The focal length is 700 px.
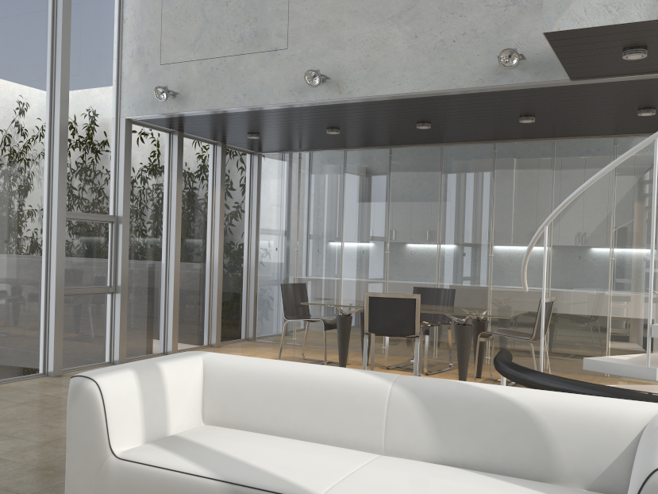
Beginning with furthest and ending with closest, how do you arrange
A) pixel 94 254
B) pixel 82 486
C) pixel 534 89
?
pixel 94 254, pixel 534 89, pixel 82 486

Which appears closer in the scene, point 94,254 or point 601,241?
point 94,254

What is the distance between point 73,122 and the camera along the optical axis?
23.2ft

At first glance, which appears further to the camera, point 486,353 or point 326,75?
point 486,353

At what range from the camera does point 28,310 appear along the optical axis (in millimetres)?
6606

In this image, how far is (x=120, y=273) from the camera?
24.9ft

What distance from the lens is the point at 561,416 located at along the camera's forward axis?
2.92 meters

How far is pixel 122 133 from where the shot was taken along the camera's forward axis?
7.60 metres

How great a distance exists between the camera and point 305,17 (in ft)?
21.8

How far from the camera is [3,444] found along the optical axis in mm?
4394

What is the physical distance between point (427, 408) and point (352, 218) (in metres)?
6.37

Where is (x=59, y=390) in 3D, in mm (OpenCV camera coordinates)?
(-2385, 1269, 6121)

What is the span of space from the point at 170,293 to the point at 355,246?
253 centimetres

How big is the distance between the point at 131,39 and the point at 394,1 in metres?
3.01

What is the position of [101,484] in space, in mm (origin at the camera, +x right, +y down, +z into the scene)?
(-999, 1043, 3037)

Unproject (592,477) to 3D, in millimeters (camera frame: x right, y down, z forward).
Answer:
(1046, 916, 2819)

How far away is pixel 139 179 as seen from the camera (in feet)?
26.2

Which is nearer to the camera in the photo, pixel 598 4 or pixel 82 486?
pixel 82 486

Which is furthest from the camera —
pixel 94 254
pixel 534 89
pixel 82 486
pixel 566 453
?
pixel 94 254

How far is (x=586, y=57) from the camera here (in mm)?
4985

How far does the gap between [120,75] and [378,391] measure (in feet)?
18.5

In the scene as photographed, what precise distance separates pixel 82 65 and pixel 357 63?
2896mm

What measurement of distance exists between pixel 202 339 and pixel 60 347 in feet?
8.30
